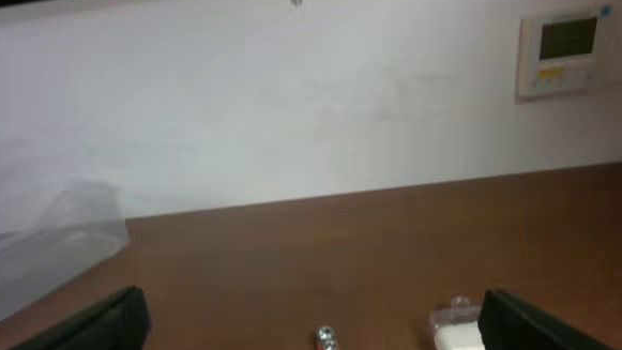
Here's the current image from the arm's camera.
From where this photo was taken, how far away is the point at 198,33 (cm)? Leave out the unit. 54.8
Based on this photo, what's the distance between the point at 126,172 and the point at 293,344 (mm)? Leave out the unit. 470
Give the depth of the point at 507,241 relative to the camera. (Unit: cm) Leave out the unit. 44.2
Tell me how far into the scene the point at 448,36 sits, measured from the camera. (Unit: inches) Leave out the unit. 21.3
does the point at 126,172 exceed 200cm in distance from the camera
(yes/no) No.
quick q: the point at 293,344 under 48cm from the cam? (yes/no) Yes.
